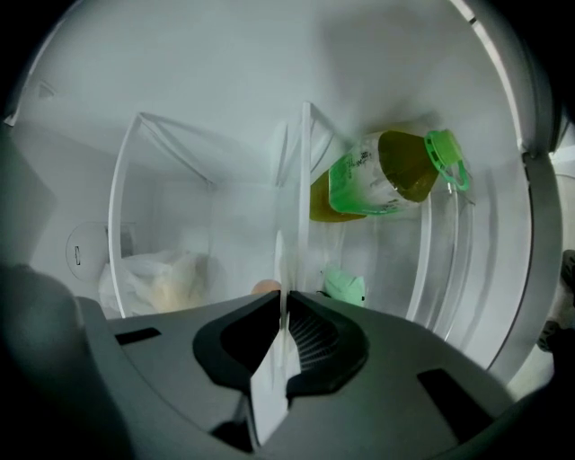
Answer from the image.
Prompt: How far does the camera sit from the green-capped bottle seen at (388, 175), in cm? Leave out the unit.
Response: 10.7

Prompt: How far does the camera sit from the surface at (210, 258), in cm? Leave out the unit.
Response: 36.0

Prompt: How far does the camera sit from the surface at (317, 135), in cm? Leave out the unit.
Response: 15.7

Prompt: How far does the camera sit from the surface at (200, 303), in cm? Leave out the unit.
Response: 30.4

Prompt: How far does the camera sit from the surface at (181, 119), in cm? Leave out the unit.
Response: 11.4

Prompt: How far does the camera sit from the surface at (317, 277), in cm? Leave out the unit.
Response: 39.5

